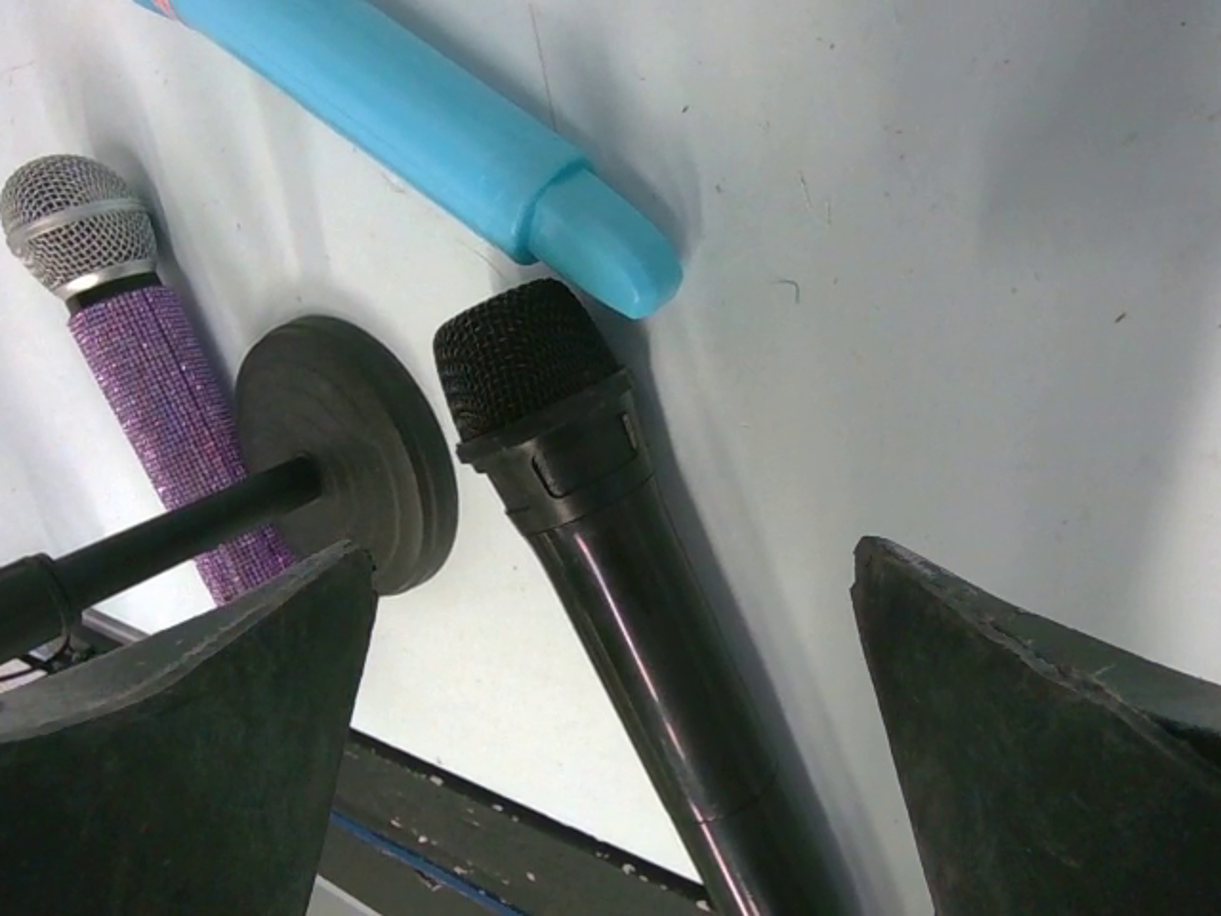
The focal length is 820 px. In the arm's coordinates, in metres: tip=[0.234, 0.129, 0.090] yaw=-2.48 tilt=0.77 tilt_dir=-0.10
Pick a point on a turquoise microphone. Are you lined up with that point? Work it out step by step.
Turquoise microphone: pixel (386, 90)
Where the gripper would land if lowered vertically: (789, 435)
Error right in the picture ≈ -0.098 m
Error up in the picture ≈ 0.080 m
Picture right, in the arm's axes = (cos(yaw), sin(yaw)) = (cos(-2.48), sin(-2.48)) = (-0.789, -0.614)
Picture up, in the arm's axes = (-sin(yaw), cos(yaw)) = (0.614, -0.789)
Move = error right · picture right + error up · picture up = -0.098 · (-0.789, -0.614) + 0.080 · (0.614, -0.789) = (0.126, -0.003) m
New position = tip + move = (0.234, 0.129) + (0.126, -0.003) = (0.360, 0.126) m
Length of the move = √(0.126² + (-0.003)²) = 0.126 m
Lined up (within 0.02 m)? 0.126 ≥ 0.02, so no
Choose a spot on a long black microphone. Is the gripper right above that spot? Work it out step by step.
Long black microphone: pixel (533, 373)
Where the gripper would land if lowered vertically: (789, 435)
Error right in the picture ≈ -0.050 m
Error up in the picture ≈ 0.017 m
Picture right, in the arm's axes = (cos(yaw), sin(yaw)) = (cos(-2.48), sin(-2.48)) = (-0.789, -0.614)
Picture up, in the arm's axes = (-sin(yaw), cos(yaw)) = (0.614, -0.789)
Move = error right · picture right + error up · picture up = -0.050 · (-0.789, -0.614) + 0.017 · (0.614, -0.789) = (0.050, 0.017) m
New position = tip + move = (0.234, 0.129) + (0.050, 0.017) = (0.284, 0.146) m
Length of the move = √(0.050² + 0.017²) = 0.053 m
Lined up (within 0.02 m)? 0.053 ≥ 0.02, so no
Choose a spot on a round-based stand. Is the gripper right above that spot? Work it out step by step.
Round-based stand: pixel (331, 399)
Where the gripper would land if lowered vertically: (789, 435)
Error right in the picture ≈ -0.158 m
Error up in the picture ≈ -0.015 m (measured parallel to the ground, though from here the point appears above the landing spot)
Picture right, in the arm's axes = (cos(yaw), sin(yaw)) = (cos(-2.48), sin(-2.48)) = (-0.789, -0.614)
Picture up, in the arm's axes = (-sin(yaw), cos(yaw)) = (0.614, -0.789)
Move = error right · picture right + error up · picture up = -0.158 · (-0.789, -0.614) + (-0.015) · (0.614, -0.789) = (0.115, 0.109) m
New position = tip + move = (0.234, 0.129) + (0.115, 0.109) = (0.349, 0.238) m
Length of the move = √(0.115² + 0.109²) = 0.158 m
Lined up (within 0.02 m)? 0.158 ≥ 0.02, so no
